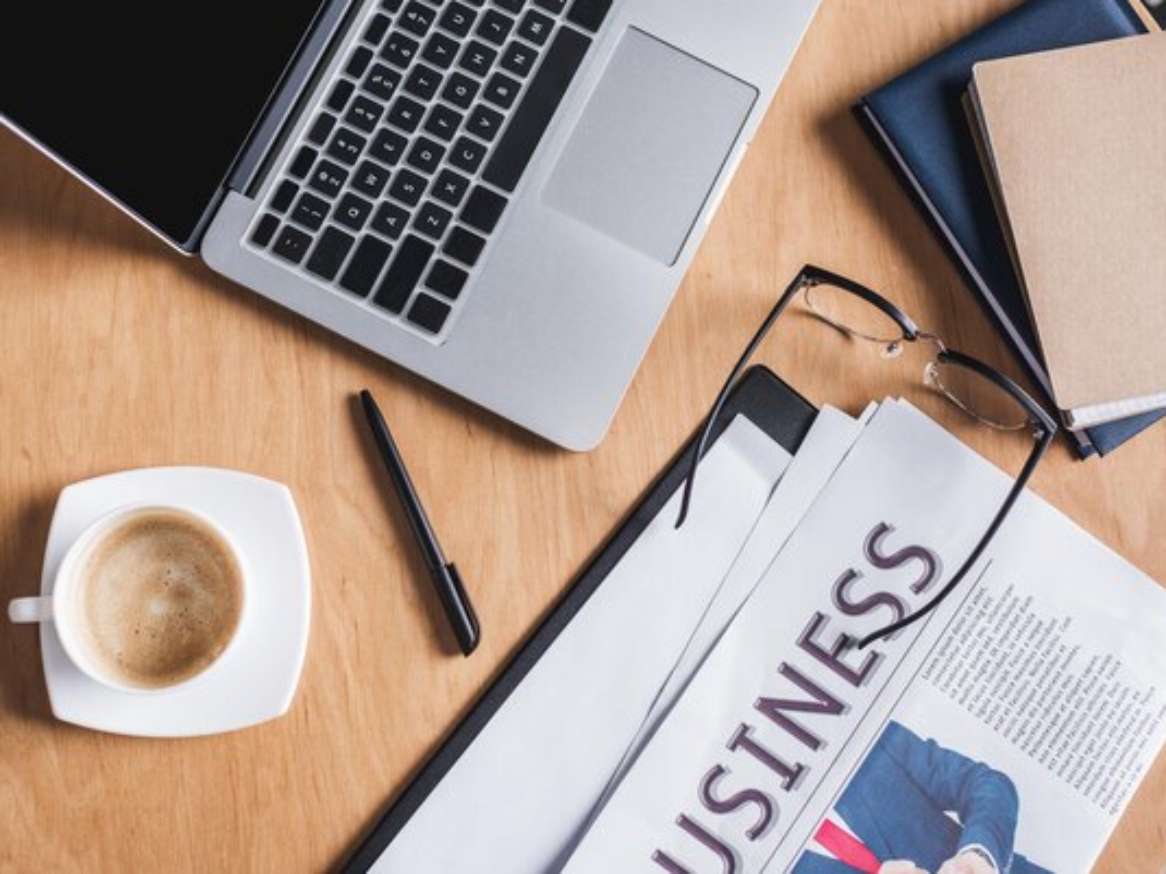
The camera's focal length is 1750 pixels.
The actual length of the black keyboard key at pixel (537, 110) is close to 90 millimetres.
Width-wise, the white coffee cup at pixel (73, 591) comes in at 88 millimetres.
The real width of the eyeglasses at pixel (940, 378) is roughly 164 millimetres.
